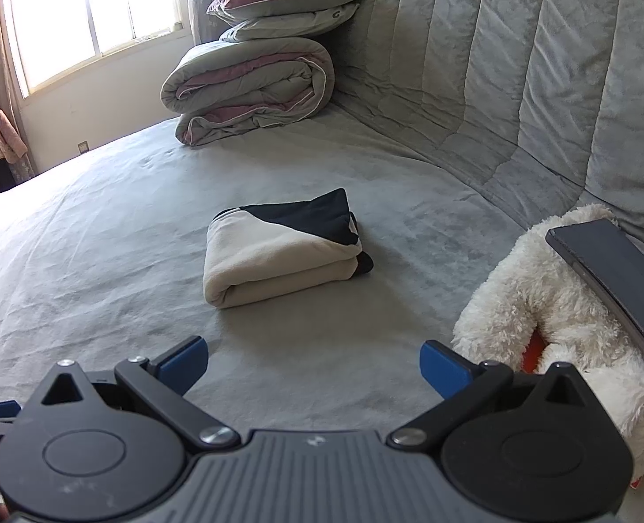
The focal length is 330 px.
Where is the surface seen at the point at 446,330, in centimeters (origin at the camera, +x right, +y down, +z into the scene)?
(12.5, 6.9, 30.8)

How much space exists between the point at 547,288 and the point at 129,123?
256.4 cm

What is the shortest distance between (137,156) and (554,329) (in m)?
1.10

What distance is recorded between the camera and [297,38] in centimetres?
76.1

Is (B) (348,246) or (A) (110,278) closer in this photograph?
(B) (348,246)

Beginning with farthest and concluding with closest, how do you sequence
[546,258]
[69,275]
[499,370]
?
[69,275]
[546,258]
[499,370]

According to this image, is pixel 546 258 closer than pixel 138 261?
Yes

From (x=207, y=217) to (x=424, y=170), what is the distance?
0.38 metres

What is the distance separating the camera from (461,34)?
1.492ft

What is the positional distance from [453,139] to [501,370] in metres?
0.54

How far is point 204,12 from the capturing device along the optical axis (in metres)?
1.57

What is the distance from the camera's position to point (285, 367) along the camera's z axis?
0.994 feet

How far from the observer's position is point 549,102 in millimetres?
340

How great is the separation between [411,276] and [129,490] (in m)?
0.36

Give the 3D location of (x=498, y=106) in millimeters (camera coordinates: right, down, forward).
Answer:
(287, -250, 432)

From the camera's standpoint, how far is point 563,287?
0.763 ft

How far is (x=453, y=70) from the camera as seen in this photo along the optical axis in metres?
0.50

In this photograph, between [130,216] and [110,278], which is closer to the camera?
[110,278]

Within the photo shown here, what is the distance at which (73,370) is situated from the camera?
6.9 centimetres

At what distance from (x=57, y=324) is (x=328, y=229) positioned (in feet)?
1.40

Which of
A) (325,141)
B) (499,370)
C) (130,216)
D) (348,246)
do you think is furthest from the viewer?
(325,141)

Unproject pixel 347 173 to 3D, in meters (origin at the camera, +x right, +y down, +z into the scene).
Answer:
(0.046, -0.157, 0.568)

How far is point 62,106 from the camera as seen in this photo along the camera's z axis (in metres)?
1.64
